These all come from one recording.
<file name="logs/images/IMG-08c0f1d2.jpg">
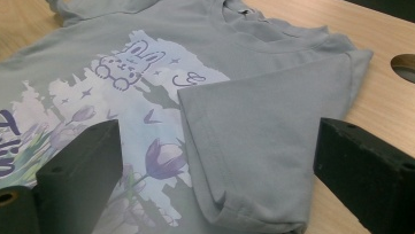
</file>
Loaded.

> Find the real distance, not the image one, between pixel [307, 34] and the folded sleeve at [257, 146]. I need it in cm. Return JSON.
{"value_cm": 17.2}
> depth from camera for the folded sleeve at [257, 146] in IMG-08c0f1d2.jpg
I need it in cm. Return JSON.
{"value_cm": 20.0}
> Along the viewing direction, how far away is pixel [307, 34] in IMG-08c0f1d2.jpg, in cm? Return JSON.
{"value_cm": 29.7}
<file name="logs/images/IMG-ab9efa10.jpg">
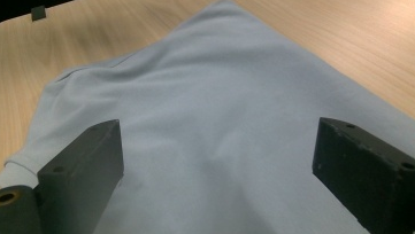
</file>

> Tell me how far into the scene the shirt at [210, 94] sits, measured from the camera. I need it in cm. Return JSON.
{"value_cm": 22.9}
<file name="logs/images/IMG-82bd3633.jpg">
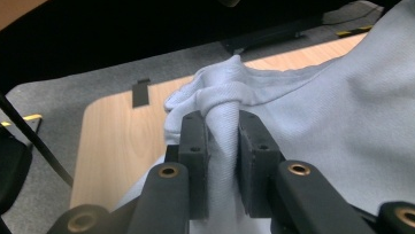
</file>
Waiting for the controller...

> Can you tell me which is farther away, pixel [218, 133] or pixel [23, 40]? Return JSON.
{"value": "pixel [23, 40]"}
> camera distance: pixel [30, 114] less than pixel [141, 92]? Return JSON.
{"value": false}
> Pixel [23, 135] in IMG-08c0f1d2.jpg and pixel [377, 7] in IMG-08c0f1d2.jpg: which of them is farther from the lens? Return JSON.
{"value": "pixel [377, 7] in IMG-08c0f1d2.jpg"}
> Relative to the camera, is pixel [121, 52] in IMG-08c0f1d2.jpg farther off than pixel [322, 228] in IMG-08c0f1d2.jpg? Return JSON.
{"value": true}
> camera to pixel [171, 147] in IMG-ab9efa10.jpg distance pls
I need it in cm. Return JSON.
{"value_cm": 19.5}
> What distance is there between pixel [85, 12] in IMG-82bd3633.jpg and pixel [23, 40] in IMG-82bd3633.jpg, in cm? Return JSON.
{"value_cm": 33.6}
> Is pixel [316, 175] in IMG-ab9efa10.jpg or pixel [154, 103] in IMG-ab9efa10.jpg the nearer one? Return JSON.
{"value": "pixel [316, 175] in IMG-ab9efa10.jpg"}
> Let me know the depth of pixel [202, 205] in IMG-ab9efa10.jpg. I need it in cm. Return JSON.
{"value_cm": 16.3}
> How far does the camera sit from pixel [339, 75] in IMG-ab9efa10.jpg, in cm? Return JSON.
{"value_cm": 22.7}
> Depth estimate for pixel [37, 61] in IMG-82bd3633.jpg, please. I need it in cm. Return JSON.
{"value_cm": 120.7}
